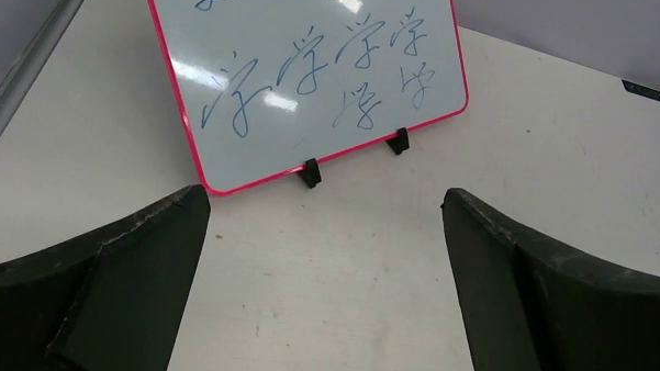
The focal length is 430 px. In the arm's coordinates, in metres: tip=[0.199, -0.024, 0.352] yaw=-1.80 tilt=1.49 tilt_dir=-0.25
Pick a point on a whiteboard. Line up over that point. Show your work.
Whiteboard: pixel (303, 45)
Where the gripper would land: (222, 351)
Gap right in the image ≈ 0.032 m
Gap up in the image ≈ 0.319 m
Image right, in the arm's axes = (cos(yaw), sin(yaw)) = (cos(-1.80), sin(-1.80)) = (-0.227, -0.974)
Image up, in the arm's axes = (-sin(yaw), cos(yaw)) = (0.974, -0.227)
Move = gap right × image right + gap up × image up = 0.032 × (-0.227, -0.974) + 0.319 × (0.974, -0.227) = (0.303, -0.104) m
New position = tip + move = (0.199, -0.024) + (0.303, -0.104) = (0.502, -0.128) m
Length of the move = √(0.303² + (-0.104)²) = 0.320 m
Lined up before moving (within 0.02 m)? 0.320 ≥ 0.02, so no
